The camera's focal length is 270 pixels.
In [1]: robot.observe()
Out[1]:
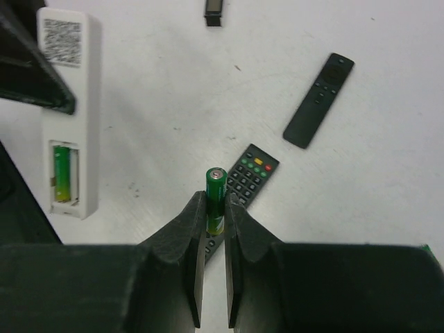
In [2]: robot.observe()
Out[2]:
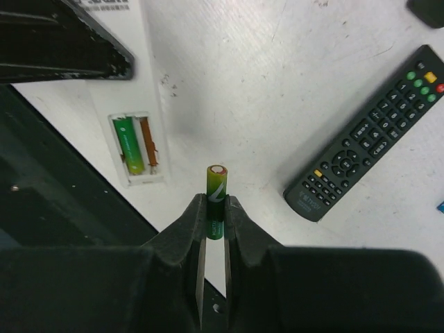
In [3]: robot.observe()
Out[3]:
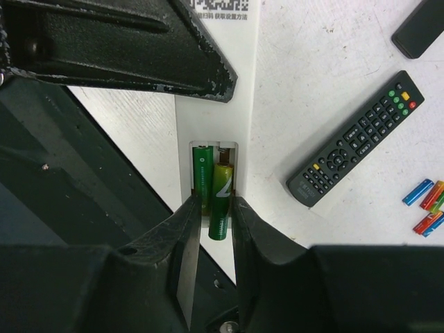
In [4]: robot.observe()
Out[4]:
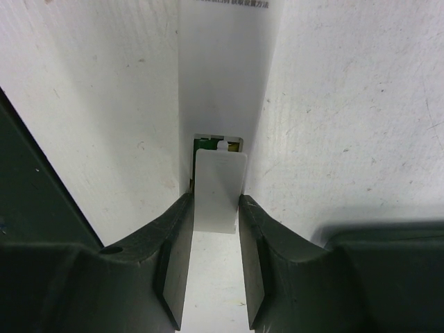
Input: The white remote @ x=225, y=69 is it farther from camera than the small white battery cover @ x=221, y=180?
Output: no
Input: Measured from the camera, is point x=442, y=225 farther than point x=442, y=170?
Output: yes
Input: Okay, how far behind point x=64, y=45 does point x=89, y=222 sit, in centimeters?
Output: 8.1 cm
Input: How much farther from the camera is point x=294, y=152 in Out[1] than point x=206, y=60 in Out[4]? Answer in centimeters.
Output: 26.9 cm
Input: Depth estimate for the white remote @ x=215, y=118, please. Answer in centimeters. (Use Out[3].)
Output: 12.4 cm
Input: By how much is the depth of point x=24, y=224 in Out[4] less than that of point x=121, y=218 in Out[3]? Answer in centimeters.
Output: 14.5 cm
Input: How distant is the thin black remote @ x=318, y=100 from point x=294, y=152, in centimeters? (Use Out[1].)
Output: 7.8 cm
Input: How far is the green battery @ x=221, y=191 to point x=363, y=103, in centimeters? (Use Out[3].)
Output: 25.8 cm
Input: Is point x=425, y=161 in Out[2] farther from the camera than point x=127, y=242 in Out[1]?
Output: no
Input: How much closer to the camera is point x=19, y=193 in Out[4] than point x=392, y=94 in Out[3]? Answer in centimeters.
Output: 12.3 cm
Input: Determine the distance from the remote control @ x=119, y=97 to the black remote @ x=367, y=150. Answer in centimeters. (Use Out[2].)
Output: 22.2 cm
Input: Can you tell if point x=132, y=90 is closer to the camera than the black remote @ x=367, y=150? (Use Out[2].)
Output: yes
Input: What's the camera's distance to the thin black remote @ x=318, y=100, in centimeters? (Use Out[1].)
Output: 37.1 cm
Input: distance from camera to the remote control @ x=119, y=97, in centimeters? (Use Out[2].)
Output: 14.7 cm
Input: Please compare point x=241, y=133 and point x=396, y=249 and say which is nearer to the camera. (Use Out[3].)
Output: point x=396, y=249
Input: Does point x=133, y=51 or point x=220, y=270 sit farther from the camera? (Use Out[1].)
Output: point x=133, y=51
